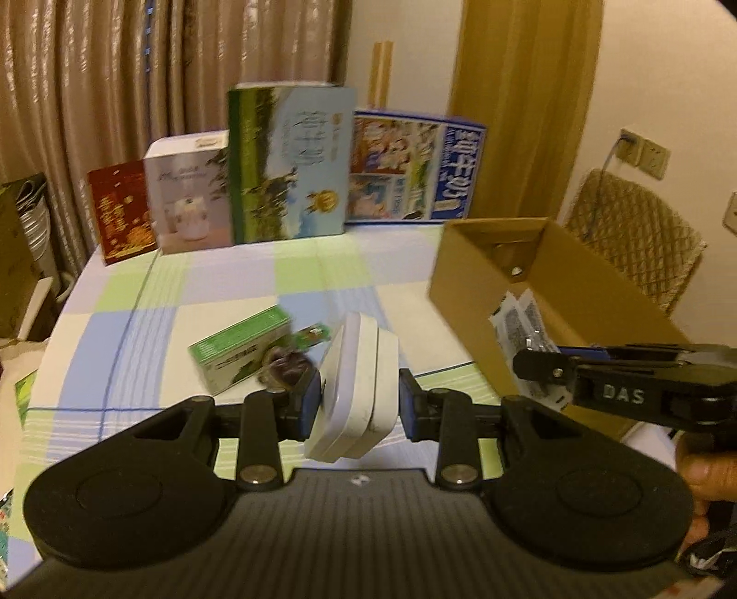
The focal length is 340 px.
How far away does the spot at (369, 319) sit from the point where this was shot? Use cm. 15.7cm, roughly.
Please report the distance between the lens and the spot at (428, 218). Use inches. It's roughly 28.0in from the lens.
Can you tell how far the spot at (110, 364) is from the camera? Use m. Roughly 0.344m.
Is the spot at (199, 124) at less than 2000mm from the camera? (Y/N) Y.
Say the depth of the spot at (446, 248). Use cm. Depth: 44.5cm.
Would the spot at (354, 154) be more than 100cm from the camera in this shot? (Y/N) N.
